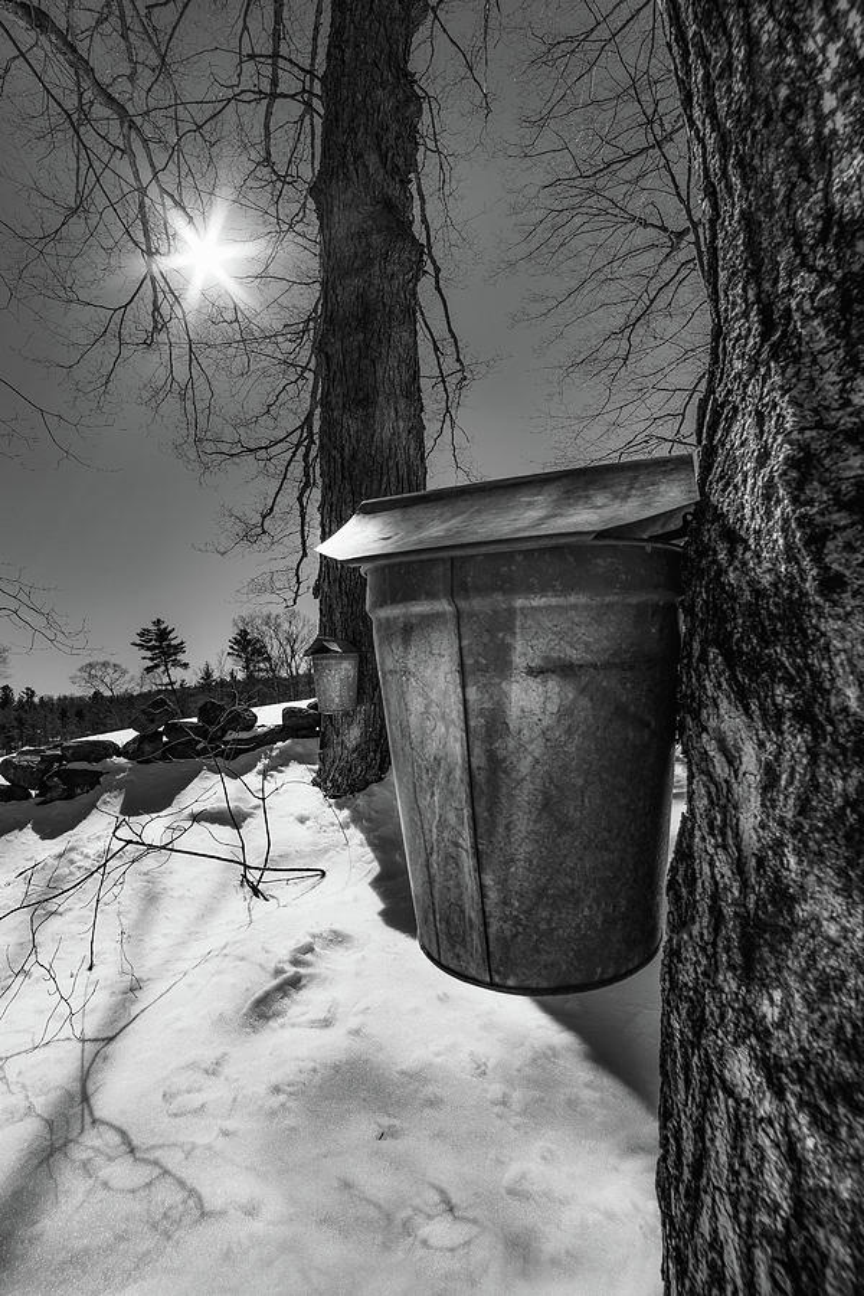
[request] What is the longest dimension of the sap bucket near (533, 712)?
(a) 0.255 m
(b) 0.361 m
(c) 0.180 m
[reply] (b) 0.361 m
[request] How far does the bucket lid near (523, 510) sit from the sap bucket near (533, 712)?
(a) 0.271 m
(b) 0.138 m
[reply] (b) 0.138 m
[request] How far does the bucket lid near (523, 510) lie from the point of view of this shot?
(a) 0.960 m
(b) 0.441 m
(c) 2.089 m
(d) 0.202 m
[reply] (b) 0.441 m
